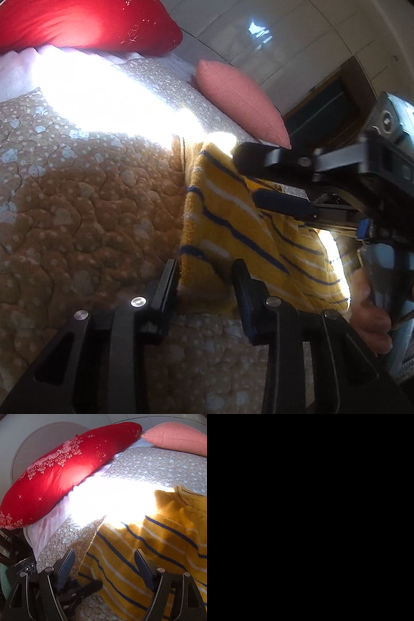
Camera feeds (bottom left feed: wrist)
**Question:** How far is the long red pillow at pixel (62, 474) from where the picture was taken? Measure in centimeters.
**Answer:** around 33.9cm

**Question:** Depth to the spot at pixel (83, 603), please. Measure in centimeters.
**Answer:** around 16.2cm

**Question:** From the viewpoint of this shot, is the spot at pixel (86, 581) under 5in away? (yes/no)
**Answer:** no

